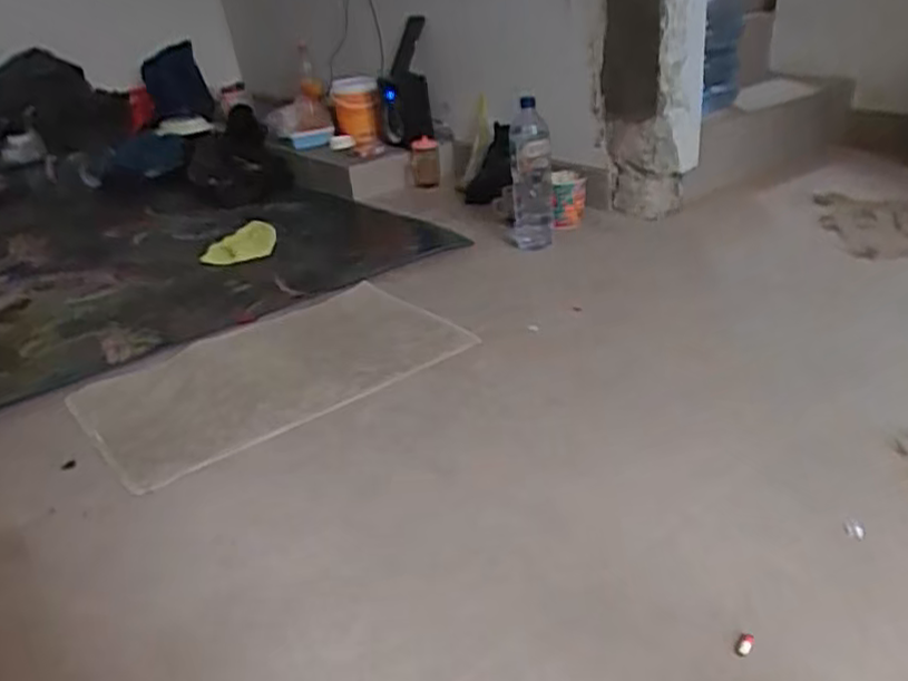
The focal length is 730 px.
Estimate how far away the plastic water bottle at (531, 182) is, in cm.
159.4
